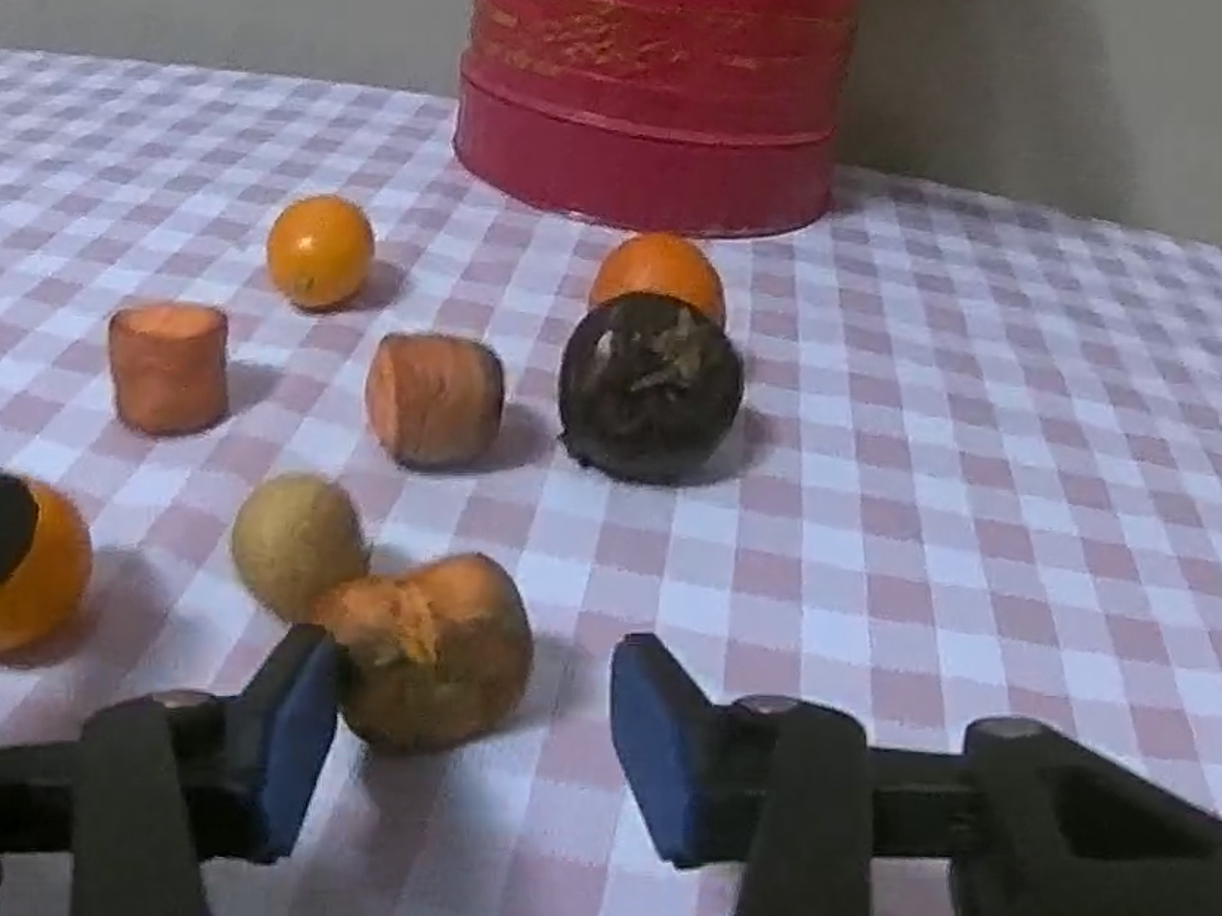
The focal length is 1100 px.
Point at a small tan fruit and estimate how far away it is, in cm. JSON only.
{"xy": [299, 542], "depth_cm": 19.3}
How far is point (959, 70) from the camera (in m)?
0.46
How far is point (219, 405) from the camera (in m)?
0.26
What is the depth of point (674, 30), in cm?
34.8
